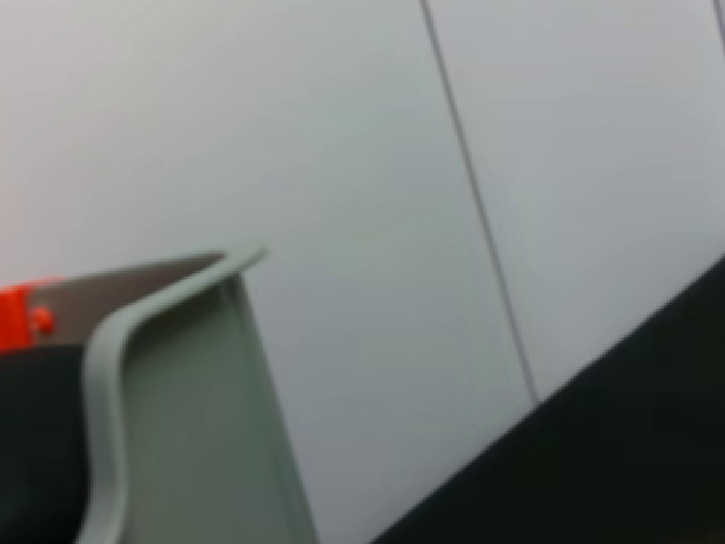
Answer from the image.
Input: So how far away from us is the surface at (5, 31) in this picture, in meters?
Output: 0.411
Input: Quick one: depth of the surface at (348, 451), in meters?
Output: 0.506
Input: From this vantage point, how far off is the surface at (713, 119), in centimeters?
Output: 81.2
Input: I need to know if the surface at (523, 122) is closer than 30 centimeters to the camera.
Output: no
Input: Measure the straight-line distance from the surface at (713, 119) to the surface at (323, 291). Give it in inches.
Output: 18.4
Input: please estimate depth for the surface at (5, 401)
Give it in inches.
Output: 7.3
